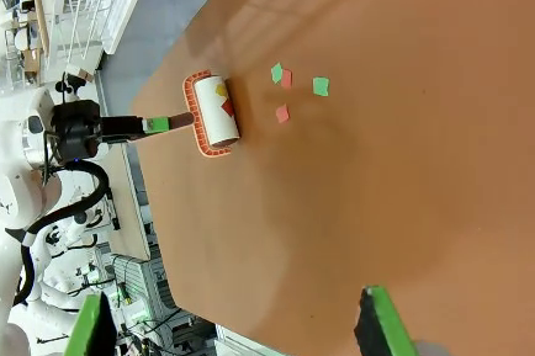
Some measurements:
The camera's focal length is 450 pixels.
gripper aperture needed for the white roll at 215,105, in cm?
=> 4.9 cm.
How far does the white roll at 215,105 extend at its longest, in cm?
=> 10.8 cm.
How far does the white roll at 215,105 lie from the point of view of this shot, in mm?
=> 663 mm.
